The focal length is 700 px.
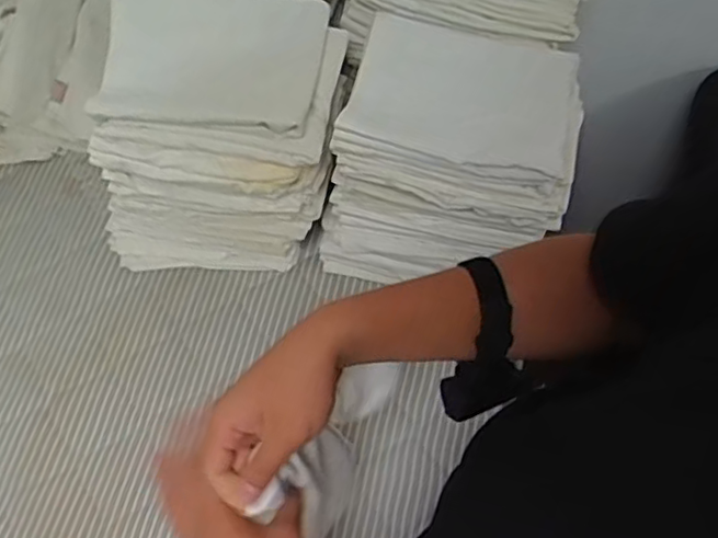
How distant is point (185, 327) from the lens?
101.3cm

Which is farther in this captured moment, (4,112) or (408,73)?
(4,112)

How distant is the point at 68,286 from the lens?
3.389ft

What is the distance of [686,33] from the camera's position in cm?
113.4

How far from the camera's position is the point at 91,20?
113.1cm

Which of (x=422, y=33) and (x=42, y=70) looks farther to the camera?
(x=42, y=70)

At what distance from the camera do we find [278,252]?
98.3 centimetres

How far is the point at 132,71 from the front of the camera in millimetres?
832

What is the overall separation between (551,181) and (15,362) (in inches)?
30.66

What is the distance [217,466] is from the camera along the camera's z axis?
0.488 metres

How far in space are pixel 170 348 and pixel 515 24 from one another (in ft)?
2.084

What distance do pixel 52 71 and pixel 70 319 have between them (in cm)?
39.6

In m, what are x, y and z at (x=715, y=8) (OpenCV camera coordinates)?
(0.531, -0.390, 1.098)

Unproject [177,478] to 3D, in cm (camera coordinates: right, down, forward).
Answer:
(-14.1, 16.3, 53.2)

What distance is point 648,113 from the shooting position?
1300mm

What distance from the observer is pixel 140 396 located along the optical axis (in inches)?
38.08

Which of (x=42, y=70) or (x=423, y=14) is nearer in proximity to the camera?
(x=423, y=14)

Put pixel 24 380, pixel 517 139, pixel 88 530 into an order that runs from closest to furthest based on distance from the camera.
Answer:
pixel 517 139 < pixel 88 530 < pixel 24 380

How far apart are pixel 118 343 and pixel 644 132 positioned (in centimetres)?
101.0

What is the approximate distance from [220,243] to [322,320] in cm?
53.8

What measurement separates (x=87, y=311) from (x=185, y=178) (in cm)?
30.5

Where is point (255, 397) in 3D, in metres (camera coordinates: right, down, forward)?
(-0.071, 0.088, 0.475)

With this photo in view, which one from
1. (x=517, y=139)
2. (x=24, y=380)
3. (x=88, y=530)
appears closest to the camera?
(x=517, y=139)
